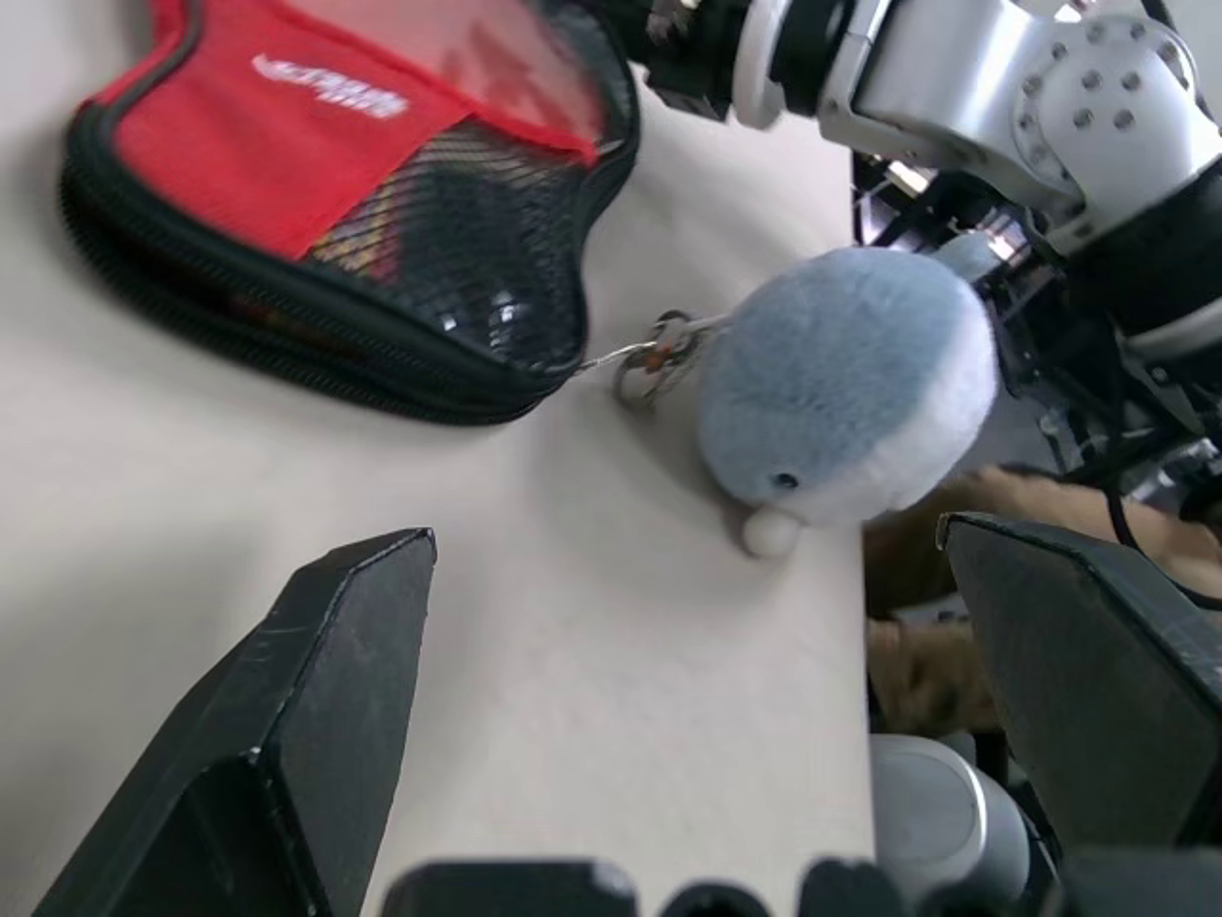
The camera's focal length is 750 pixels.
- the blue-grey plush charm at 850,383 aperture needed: 8 centimetres
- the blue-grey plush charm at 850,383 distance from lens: 18 centimetres
